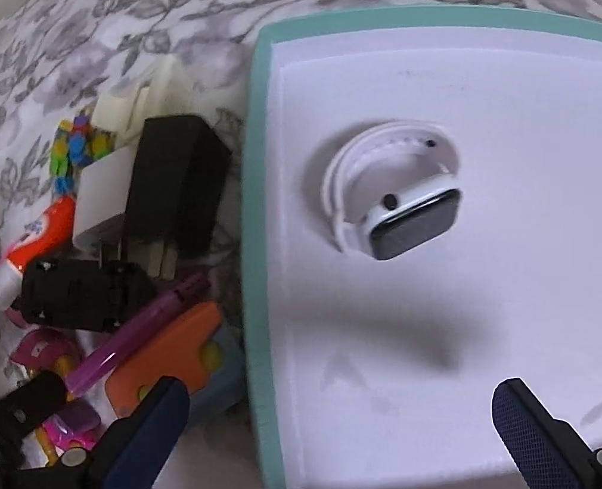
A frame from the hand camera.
depth from camera for the surface at 266,286
[centimetres]

14

Is it the surface at 443,77 or the surface at 474,409 that's farther from the camera?

surface at 443,77

how far away is the surface at 512,488 from the surface at 474,409
[centimetres]

4

What's the depth to the surface at 195,127? [centimetres]

14

Length of the straight line joining the surface at 195,127 and the surface at 443,77? [centimetres]

12

